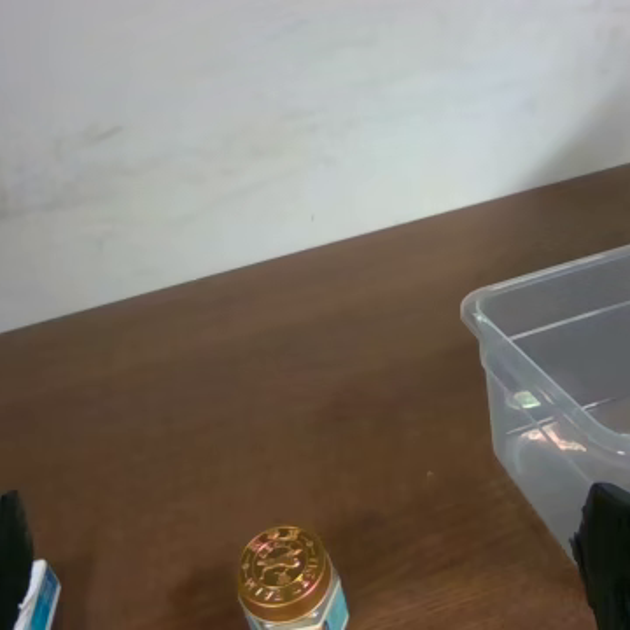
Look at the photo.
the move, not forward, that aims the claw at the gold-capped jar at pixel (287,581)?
Left 0.8 cm; down 11.7 cm
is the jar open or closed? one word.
closed
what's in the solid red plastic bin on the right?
the bin isn't red, it's clear, and it looks empty
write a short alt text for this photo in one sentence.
a small jar and a clear plastic bin sit on a brown wooden surface by a pale wall.
